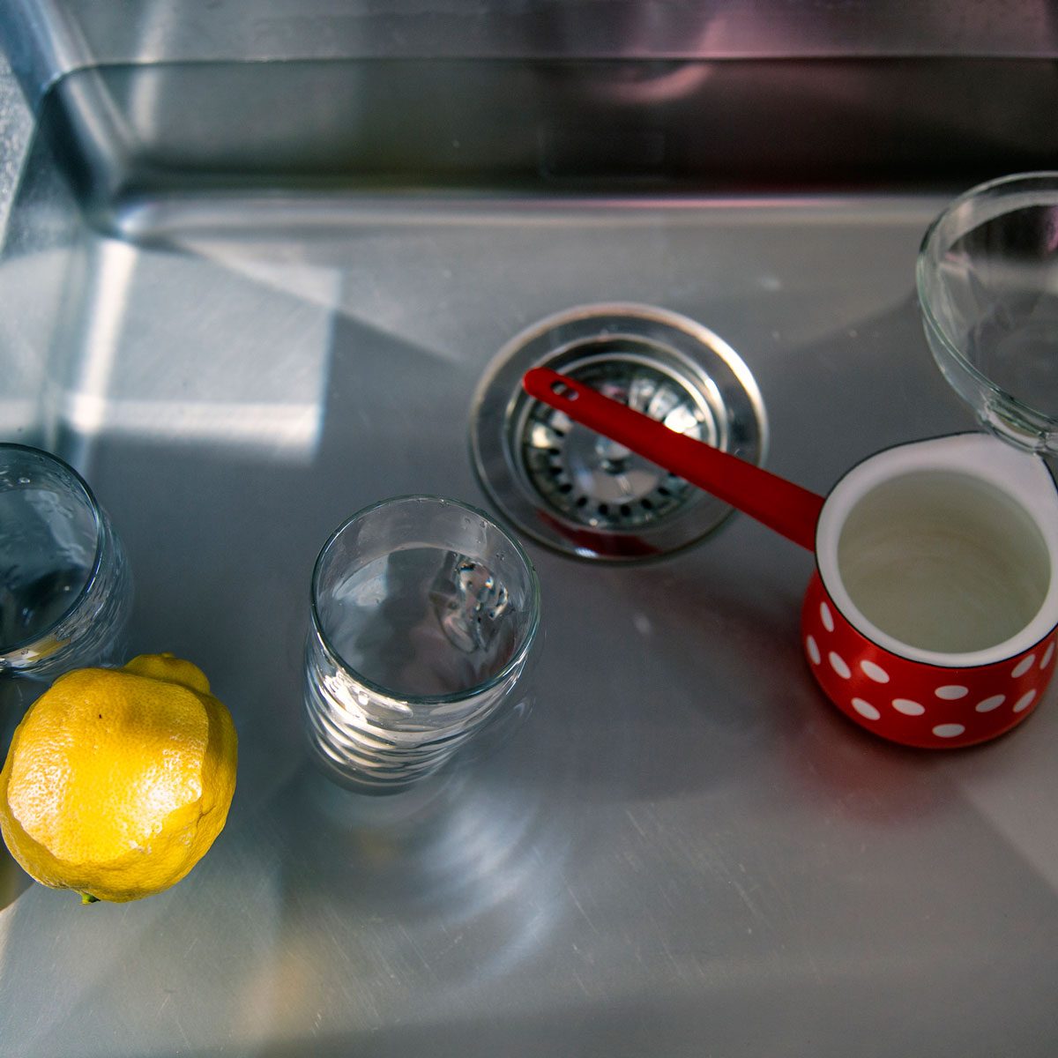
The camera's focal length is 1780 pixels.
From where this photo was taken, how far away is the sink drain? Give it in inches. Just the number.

26.3

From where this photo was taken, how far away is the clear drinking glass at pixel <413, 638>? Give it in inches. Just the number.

24.8

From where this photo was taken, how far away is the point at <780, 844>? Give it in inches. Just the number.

23.7

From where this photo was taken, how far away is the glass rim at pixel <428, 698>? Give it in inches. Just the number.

21.2

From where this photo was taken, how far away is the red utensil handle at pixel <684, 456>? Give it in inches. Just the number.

24.0

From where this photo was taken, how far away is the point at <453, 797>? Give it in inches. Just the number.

24.1

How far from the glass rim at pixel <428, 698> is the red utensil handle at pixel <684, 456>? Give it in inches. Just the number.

5.2

